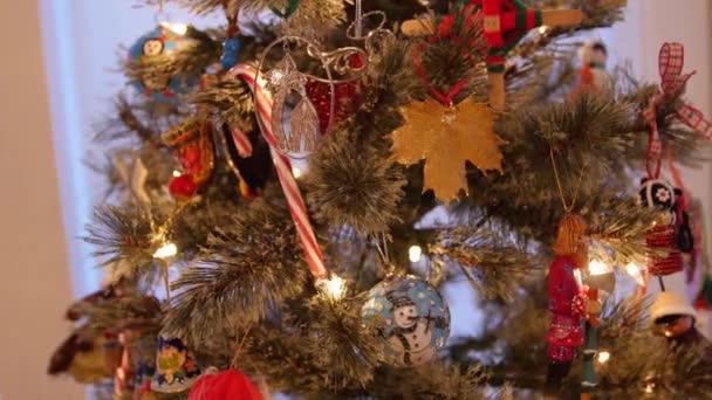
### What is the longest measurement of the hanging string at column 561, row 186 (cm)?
Approximately 4.6cm.

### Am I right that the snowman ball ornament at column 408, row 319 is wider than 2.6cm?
Yes.

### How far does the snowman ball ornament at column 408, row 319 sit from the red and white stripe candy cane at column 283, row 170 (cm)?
Approximately 13.7cm.

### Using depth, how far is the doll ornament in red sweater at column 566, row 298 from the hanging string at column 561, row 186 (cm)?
Approximately 7.9cm.

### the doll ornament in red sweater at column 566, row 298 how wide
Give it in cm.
Approximately 3.2cm.

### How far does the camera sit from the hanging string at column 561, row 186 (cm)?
Approximately 80.2cm.

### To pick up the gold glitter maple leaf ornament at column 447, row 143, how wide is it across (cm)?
Approximately 7.2cm.

